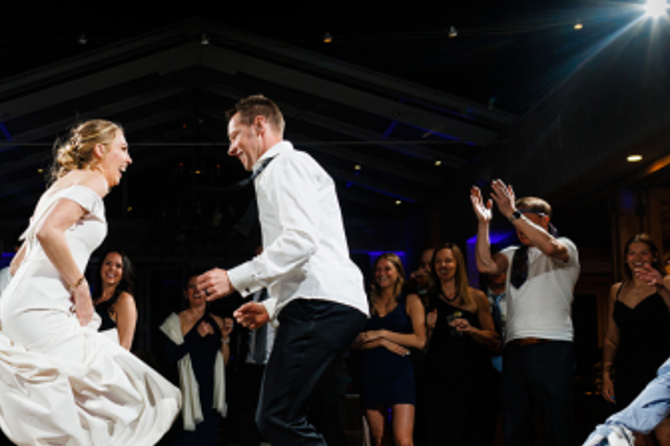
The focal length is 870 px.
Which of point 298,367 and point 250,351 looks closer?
point 298,367

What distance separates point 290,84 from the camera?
8208 mm

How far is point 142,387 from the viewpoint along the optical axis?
9.23 feet

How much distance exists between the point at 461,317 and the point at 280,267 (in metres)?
2.47

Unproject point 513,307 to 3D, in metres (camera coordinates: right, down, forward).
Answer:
(0.90, 0.44, 4.61)

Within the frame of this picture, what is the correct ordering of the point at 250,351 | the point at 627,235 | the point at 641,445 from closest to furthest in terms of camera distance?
the point at 641,445
the point at 250,351
the point at 627,235

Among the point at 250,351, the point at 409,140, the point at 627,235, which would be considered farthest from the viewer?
the point at 409,140

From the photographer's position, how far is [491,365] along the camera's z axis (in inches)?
207

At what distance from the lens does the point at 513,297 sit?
15.1 ft

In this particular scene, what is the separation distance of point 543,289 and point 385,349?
1.04 metres

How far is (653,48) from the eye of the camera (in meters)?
6.19

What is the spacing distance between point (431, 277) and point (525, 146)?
126 inches

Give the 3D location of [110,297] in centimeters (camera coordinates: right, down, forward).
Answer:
(-118, 39, 448)

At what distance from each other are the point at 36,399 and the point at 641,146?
5010 mm

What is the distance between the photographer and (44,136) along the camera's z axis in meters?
8.82

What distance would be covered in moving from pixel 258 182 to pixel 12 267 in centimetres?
92

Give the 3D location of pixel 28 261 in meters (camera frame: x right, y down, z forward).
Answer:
(-1.00, 0.13, 2.75)

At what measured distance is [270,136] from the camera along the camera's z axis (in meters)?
3.20

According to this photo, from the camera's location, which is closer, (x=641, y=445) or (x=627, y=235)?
(x=641, y=445)

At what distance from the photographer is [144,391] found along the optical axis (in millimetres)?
2814

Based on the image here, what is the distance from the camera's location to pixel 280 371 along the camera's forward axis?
2.79 meters

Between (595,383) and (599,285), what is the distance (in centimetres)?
398

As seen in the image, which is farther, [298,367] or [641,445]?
[641,445]
